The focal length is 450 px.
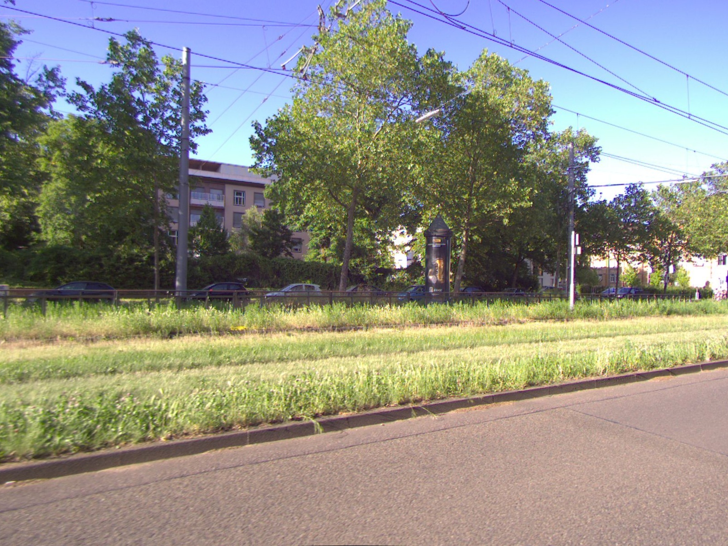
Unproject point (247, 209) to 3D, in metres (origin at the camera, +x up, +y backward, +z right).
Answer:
(8.84, -64.86, -16.98)

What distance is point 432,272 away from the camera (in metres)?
25.8

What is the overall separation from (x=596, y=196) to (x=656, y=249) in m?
7.99

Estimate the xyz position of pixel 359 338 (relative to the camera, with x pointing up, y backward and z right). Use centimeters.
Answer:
(-125, -888, -10)

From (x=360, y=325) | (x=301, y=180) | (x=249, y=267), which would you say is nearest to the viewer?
(x=360, y=325)

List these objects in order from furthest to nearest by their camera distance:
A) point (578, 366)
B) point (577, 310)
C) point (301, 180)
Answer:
point (301, 180)
point (577, 310)
point (578, 366)

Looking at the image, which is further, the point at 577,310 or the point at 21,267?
the point at 21,267

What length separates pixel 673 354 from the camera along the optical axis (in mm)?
8152

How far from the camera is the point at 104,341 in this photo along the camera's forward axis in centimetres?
855

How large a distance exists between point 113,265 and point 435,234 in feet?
76.7

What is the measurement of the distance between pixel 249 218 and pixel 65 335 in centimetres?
5679

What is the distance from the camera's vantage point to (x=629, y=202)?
40813mm

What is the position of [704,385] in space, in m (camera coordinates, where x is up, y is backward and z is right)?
(-1.57, -6.59, 4.95)

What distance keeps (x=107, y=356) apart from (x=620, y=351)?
27.5ft

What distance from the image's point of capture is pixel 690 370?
7729 mm

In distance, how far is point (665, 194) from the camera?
43.9m

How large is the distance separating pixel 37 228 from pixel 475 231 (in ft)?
166

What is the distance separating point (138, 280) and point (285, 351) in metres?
30.0

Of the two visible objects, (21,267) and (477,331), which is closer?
(477,331)

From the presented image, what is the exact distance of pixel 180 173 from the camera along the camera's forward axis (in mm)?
21372

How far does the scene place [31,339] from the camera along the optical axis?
8.48 metres

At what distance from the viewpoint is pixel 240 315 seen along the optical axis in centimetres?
1145

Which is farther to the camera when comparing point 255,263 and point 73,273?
point 255,263
